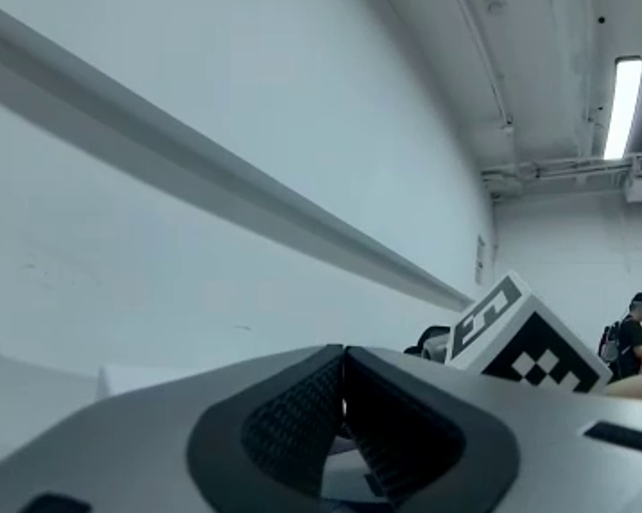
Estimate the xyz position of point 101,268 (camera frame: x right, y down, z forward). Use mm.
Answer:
(-586, 46, 628)

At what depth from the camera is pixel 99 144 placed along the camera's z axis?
587 mm

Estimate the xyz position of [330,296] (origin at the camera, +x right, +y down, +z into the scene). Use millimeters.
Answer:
(44, 188, 1257)

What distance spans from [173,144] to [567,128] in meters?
3.210

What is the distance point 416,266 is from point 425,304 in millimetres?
539

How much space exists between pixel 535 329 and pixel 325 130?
104.8 cm

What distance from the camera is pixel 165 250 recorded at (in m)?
0.752

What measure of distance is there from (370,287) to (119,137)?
50.88 inches

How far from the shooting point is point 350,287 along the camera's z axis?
135.1 centimetres

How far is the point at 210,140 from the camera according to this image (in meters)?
0.684

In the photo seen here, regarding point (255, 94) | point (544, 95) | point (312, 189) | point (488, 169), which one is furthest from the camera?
point (488, 169)

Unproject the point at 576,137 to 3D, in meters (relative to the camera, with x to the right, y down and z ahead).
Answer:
(2.577, -1.132, 1.881)

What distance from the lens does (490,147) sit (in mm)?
2346

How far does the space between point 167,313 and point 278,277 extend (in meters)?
0.419

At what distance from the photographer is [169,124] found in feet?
2.090

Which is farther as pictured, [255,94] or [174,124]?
[255,94]

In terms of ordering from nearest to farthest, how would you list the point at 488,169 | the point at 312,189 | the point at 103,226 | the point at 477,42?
the point at 103,226 < the point at 312,189 < the point at 477,42 < the point at 488,169

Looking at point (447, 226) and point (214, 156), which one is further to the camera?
point (447, 226)

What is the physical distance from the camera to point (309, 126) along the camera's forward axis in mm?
934

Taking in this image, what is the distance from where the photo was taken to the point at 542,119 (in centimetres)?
188.4

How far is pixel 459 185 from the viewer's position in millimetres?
2155

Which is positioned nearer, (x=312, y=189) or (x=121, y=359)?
(x=121, y=359)

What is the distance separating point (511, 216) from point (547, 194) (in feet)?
1.884
